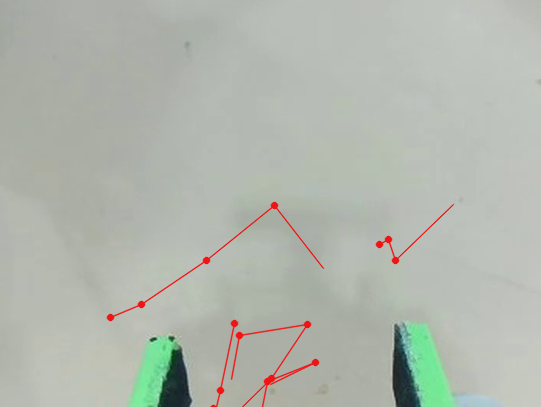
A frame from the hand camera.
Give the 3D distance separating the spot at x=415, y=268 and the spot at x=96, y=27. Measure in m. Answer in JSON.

{"answer_m": 0.215}

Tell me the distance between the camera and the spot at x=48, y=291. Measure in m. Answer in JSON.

{"answer_m": 0.278}

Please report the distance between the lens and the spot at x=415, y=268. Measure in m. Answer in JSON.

{"answer_m": 0.280}

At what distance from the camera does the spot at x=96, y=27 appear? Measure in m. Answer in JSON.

{"answer_m": 0.291}

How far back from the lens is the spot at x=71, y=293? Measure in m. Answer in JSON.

{"answer_m": 0.278}

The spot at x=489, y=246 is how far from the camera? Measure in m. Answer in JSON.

{"answer_m": 0.281}

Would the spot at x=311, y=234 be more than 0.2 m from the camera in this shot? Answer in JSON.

{"answer": true}

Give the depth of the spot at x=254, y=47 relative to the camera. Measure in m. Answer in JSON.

{"answer_m": 0.289}

